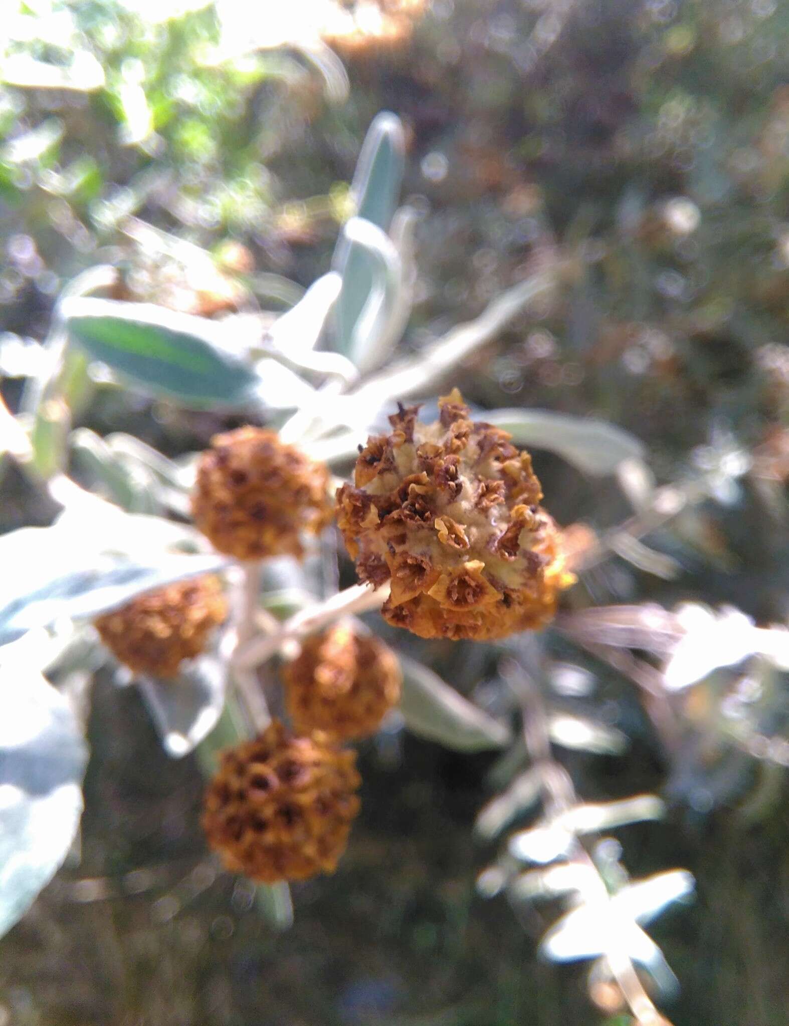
<question>Determine the physical width of the green leaf seen at (161, 350). Use a full sentence.</question>
<answer>A grasp on the green leaf seen at (161, 350) requires a jaw opening of about 0.9 cm.</answer>
<question>Depth estimate for the dried florets seen at (453, 528), please. Use a full sentence.</question>
<answer>The dried florets seen at (453, 528) lies at roughly 7.6 cm from the camera.</answer>
<question>How wide is the dried florets seen at (453, 528) from the gripper's point of view? Use a full sentence.</question>
<answer>For the dried florets seen at (453, 528), the width is 1.6 cm.</answer>
<question>From the camera, how far is the green leaf seen at (161, 350)? Use a full sentence.</question>
<answer>The camera sees the green leaf seen at (161, 350) at a depth of 11.0 cm.</answer>
<question>Can you measure the dried florets seen at (453, 528) to the green leaf seen at (161, 350)? Use a full sentence.</question>
<answer>The actual distance between the dried florets seen at (453, 528) and the green leaf seen at (161, 350) is close to 4.9 cm.</answer>
